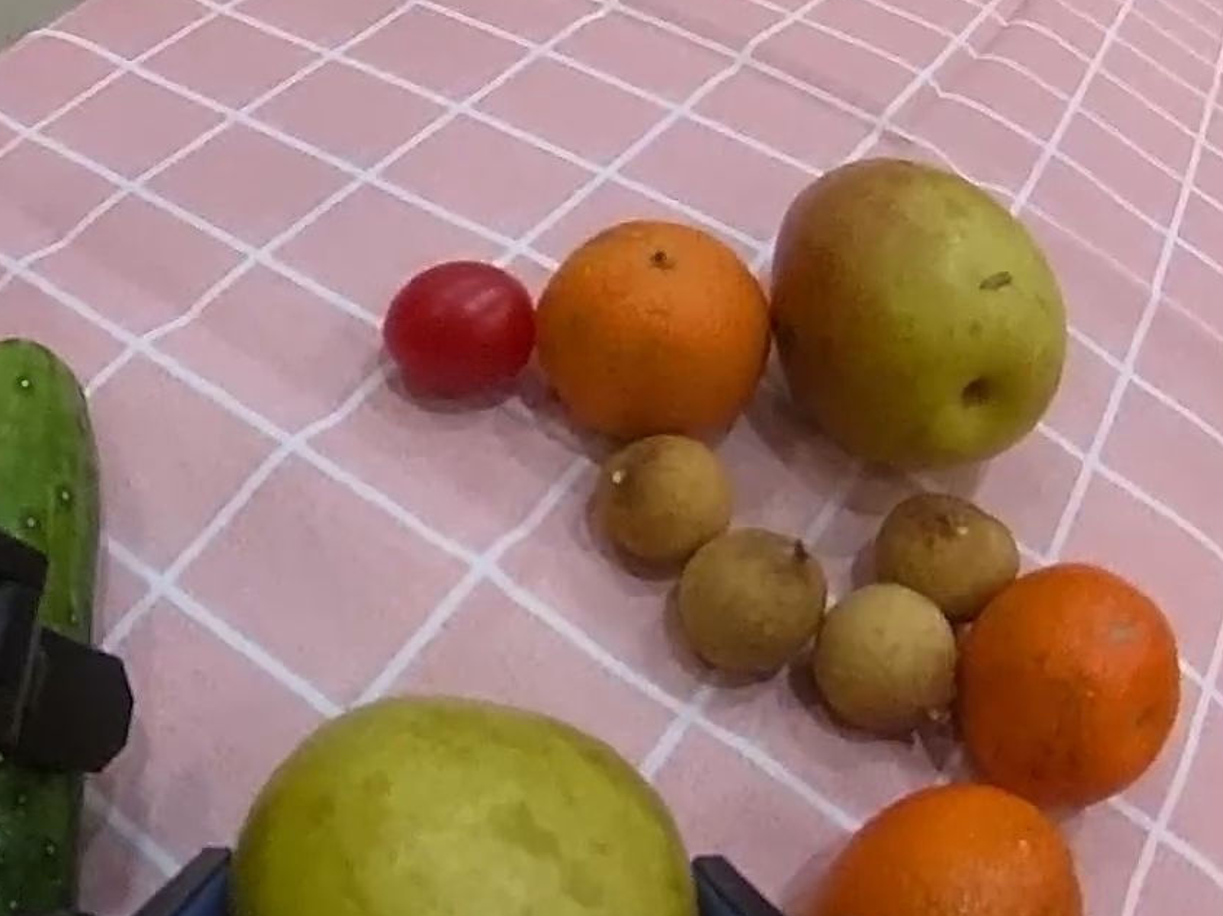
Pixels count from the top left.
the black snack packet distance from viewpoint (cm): not visible
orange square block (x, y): orange square block not found
